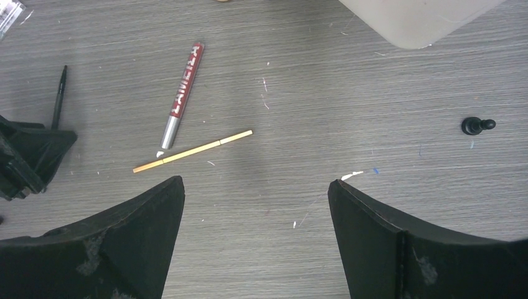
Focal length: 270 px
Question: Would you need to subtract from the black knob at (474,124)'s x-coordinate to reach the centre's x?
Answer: Yes.

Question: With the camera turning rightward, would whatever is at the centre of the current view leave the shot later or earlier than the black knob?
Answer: Earlier.

